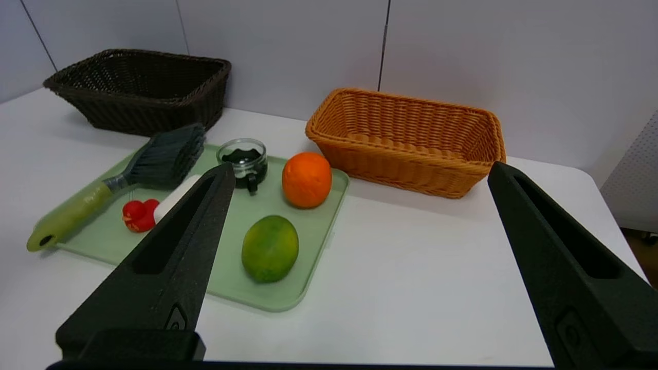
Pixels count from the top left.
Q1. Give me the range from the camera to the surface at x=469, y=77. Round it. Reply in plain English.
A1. Close to 56 cm.

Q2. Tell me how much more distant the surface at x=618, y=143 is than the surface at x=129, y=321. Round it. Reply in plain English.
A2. Estimated 50 cm.

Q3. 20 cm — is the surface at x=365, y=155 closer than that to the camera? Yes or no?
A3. no

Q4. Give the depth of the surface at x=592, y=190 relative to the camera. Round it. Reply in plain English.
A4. Depth: 56 cm.

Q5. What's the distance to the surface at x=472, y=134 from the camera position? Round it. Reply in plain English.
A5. About 58 cm.

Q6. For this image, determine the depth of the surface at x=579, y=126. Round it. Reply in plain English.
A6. About 57 cm from the camera.

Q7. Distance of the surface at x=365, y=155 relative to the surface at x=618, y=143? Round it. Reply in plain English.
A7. Just about 45 cm.

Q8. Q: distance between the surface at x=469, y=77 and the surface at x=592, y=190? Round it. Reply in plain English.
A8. Roughly 28 cm in a straight line.

